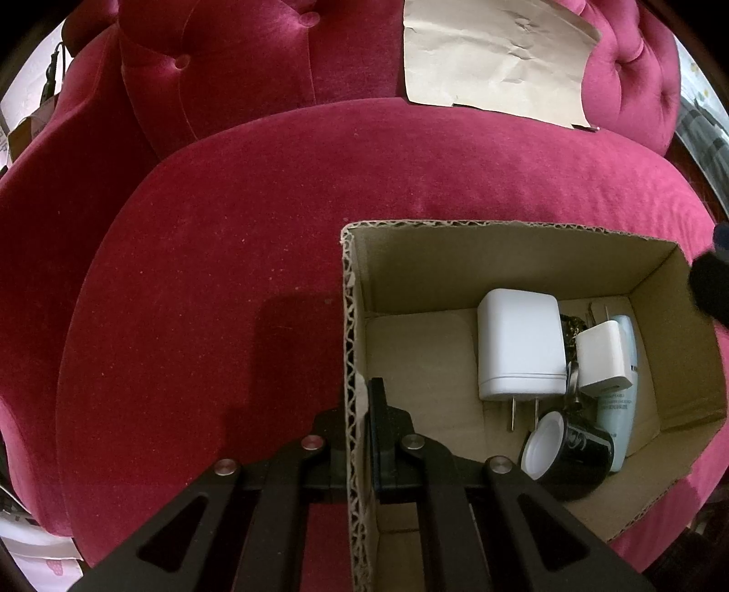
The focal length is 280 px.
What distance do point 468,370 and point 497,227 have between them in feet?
0.24

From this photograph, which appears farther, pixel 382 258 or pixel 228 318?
pixel 228 318

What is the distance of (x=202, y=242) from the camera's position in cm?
18.6

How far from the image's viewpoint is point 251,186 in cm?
20.8

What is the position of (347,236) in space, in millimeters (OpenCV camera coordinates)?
(-4, -25, 86)

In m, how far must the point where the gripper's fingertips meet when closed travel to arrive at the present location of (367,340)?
0.02

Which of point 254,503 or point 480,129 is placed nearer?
point 254,503

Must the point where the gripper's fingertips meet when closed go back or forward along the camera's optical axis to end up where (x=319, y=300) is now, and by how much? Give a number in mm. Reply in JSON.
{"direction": "forward", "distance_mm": 24}

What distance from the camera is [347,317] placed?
7.6cm

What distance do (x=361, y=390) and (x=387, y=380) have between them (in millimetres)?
60

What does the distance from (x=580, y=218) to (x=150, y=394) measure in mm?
348

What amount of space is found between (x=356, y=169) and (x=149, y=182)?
0.913 ft

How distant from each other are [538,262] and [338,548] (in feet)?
0.53

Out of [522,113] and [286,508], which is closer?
[286,508]

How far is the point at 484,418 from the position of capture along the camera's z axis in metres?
0.12

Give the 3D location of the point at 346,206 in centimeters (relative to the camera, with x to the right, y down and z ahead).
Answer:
(-0.9, -7.7, 18.5)

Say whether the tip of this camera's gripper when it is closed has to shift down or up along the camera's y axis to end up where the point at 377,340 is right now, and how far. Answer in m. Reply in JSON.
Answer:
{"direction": "up", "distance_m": 0.022}

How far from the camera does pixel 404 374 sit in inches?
5.21

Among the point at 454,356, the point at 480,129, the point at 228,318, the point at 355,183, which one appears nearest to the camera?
the point at 454,356

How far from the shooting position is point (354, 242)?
94mm

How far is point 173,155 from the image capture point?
0.28m

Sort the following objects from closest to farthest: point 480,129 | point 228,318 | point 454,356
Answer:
1. point 454,356
2. point 228,318
3. point 480,129

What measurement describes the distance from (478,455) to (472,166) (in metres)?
0.21

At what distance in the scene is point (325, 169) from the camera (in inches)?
8.15

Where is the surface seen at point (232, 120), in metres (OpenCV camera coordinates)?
(-0.179, -0.274, 0.292)

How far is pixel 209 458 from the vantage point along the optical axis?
120mm

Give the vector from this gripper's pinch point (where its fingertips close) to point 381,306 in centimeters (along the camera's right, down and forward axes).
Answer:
(1.1, -3.9, 0.7)
